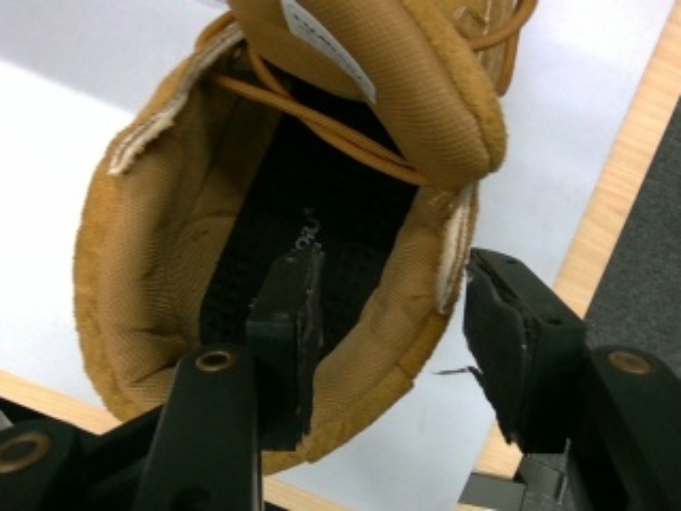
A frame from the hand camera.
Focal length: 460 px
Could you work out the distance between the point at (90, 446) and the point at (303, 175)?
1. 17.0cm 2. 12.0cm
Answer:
1. 17.0cm
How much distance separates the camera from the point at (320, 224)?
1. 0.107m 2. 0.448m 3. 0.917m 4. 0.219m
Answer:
4. 0.219m
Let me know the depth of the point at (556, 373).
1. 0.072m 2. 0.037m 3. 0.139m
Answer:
1. 0.072m
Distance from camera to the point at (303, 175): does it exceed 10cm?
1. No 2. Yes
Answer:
2. Yes
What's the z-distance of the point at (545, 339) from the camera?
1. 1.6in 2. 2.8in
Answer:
2. 2.8in
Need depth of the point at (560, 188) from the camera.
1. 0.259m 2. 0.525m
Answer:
1. 0.259m
